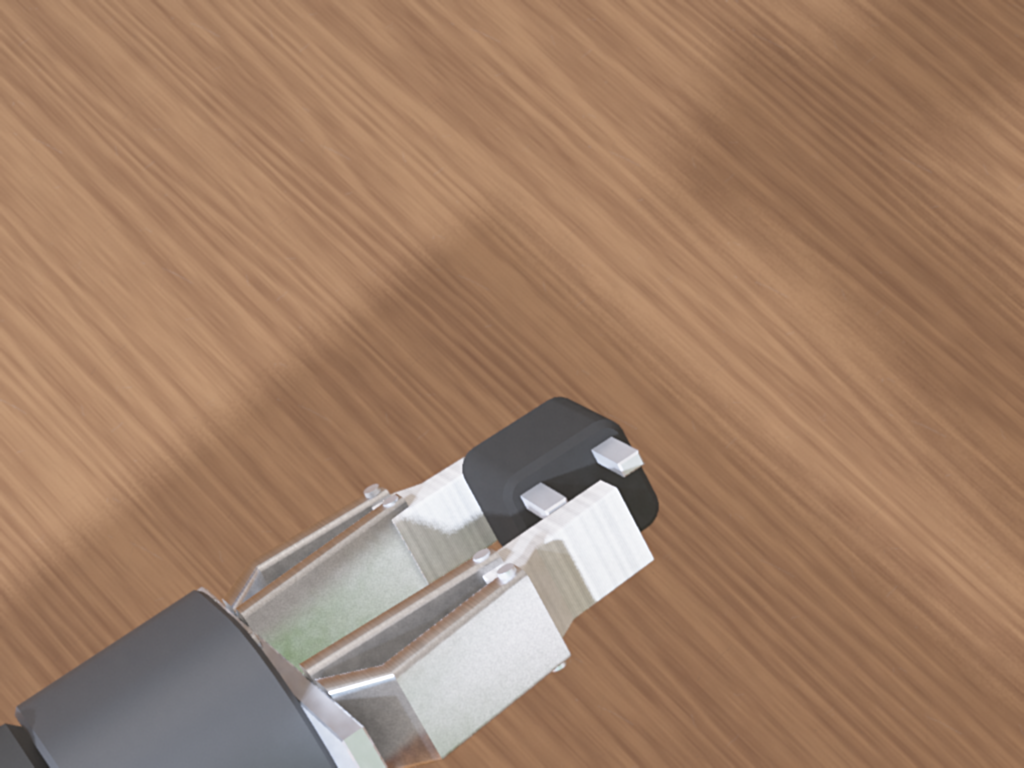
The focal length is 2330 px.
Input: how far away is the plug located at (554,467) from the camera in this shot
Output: 0.59 m
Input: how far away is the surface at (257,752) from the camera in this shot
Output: 0.54 m
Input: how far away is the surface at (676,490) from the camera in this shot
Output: 1.63 m
